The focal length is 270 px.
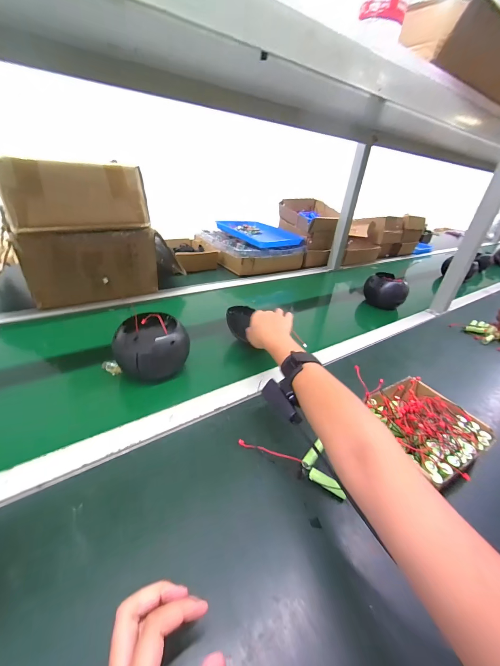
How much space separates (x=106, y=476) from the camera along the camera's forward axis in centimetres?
34.0

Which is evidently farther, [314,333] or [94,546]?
[314,333]

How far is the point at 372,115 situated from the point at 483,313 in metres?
0.740

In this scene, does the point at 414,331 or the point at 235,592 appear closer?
the point at 235,592

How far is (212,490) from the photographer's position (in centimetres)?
34.2

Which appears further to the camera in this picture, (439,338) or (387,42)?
(439,338)

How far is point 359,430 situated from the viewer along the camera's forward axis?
0.278 m

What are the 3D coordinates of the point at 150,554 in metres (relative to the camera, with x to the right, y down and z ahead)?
(-0.103, 0.229, 0.282)

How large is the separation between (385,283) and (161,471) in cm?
80.6

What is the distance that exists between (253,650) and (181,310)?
0.772m

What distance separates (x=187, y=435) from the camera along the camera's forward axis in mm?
401

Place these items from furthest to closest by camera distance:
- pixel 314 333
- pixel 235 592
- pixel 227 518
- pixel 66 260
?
pixel 314 333, pixel 66 260, pixel 227 518, pixel 235 592

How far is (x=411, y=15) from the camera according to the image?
1.361ft

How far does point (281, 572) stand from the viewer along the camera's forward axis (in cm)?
28.0

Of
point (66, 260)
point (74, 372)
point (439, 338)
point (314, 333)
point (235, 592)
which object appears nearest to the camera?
point (235, 592)

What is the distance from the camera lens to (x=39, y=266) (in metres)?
0.605

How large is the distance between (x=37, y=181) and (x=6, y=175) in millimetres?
47

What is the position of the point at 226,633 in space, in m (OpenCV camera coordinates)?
(-0.021, 0.261, 0.237)

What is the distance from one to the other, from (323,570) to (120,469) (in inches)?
10.29

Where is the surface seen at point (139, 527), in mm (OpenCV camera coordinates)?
(-122, 216, 301)

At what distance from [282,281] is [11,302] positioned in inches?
37.19

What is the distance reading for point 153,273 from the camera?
769mm

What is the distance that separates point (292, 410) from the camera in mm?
375
